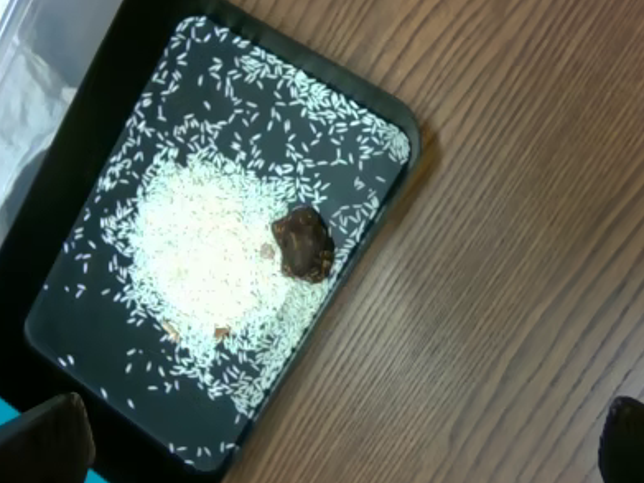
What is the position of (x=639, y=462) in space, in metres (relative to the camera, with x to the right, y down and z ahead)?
(0.050, 0.035, 0.082)

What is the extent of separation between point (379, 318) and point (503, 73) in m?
0.156

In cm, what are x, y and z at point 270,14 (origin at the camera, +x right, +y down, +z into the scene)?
(-3.0, -13.7, 31.9)

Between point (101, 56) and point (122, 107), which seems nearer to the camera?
point (101, 56)

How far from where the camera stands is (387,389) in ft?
1.043

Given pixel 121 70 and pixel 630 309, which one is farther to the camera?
pixel 121 70

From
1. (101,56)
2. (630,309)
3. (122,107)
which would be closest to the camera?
(630,309)

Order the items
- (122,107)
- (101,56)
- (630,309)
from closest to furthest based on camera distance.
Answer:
1. (630,309)
2. (101,56)
3. (122,107)

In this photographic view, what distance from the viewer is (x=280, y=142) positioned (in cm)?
32.0

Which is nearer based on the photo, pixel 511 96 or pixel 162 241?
pixel 511 96

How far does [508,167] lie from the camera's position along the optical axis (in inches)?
11.52

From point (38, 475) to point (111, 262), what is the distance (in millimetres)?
287

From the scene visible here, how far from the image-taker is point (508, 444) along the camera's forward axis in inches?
11.94

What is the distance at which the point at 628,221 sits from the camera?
27.9 centimetres

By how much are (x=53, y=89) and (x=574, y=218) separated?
1.023 ft

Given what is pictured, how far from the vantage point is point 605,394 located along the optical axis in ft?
0.946

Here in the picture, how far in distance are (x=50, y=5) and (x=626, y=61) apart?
0.309 m

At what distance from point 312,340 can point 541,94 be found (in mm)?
193

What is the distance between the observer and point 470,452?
30.9 cm

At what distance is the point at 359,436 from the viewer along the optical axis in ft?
1.063

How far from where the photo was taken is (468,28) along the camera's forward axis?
11.52 inches

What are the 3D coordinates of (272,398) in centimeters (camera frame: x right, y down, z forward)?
(-3.0, 9.7, 33.5)

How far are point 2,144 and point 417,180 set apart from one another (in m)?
0.241
